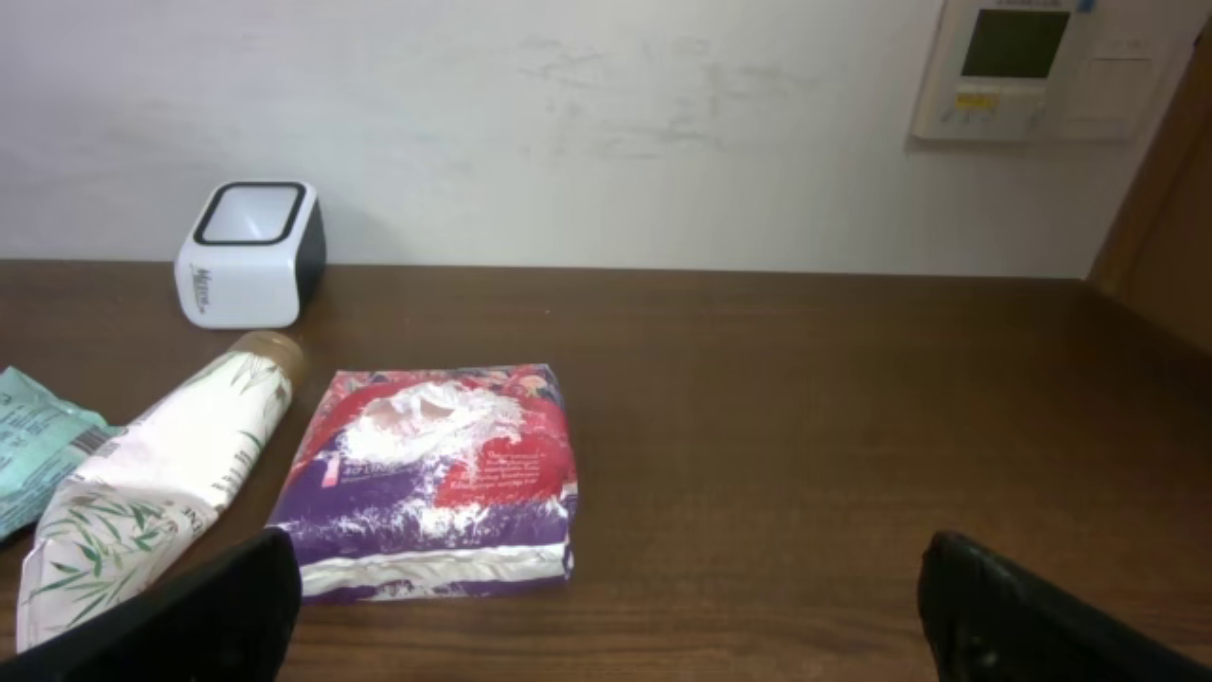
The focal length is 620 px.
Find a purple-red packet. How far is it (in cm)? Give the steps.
Location: (434, 482)
Opposite edges: (283, 490), (576, 478)
Apparent span = √((576 − 283)² + (490 − 478)²) = 293 px
Real span ≈ 13.0 cm
Depth = focal length × real span ÷ apparent span = 620 × 13.0 ÷ 293 = 27.5 cm
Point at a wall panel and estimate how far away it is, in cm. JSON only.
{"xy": [1034, 69], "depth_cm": 55.0}
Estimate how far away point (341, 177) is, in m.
0.577
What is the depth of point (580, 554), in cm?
31.0
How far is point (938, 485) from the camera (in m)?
0.367
